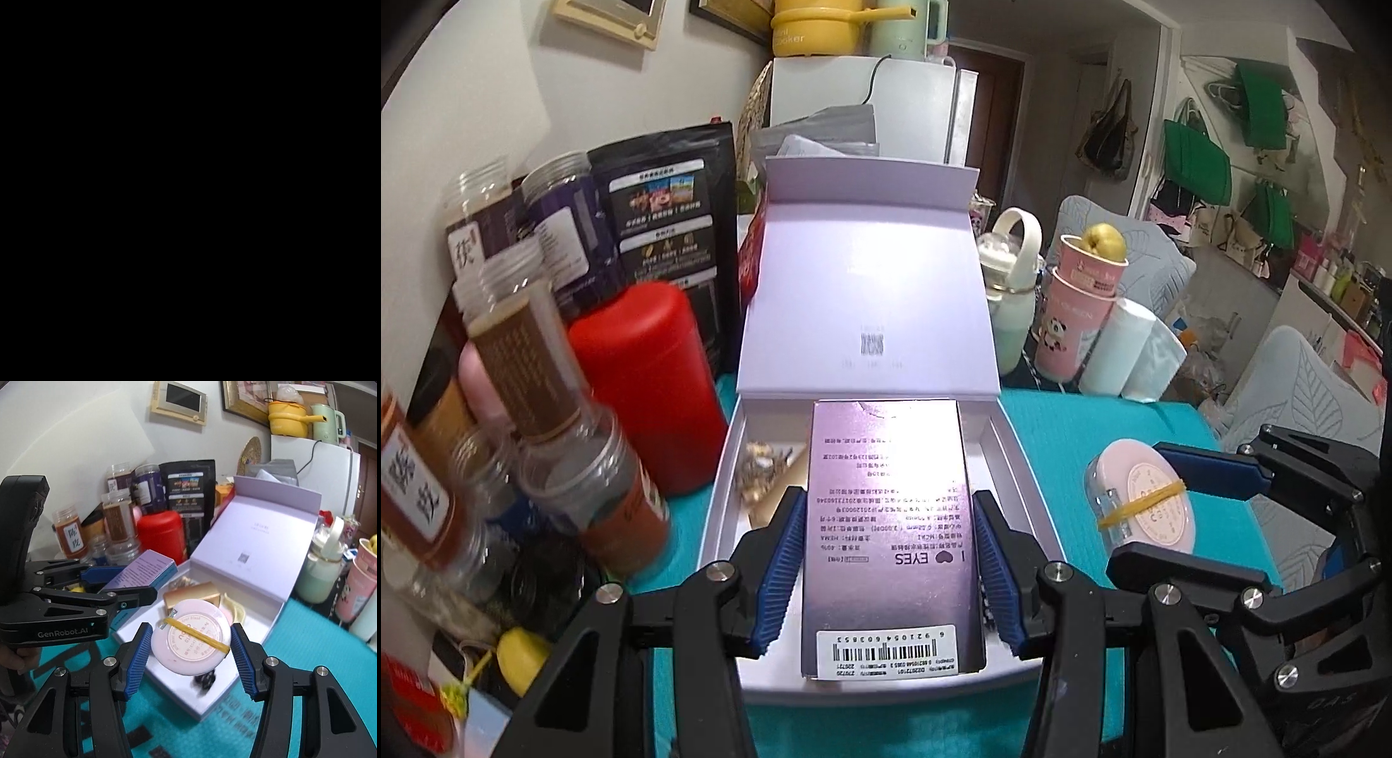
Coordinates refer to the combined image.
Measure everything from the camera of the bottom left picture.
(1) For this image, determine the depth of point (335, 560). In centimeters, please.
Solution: roughly 26 cm
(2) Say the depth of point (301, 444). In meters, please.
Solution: roughly 0.60 m
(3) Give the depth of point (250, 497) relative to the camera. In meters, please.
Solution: roughly 0.41 m
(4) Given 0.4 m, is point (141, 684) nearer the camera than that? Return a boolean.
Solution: true
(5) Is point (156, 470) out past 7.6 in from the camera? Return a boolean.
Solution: true
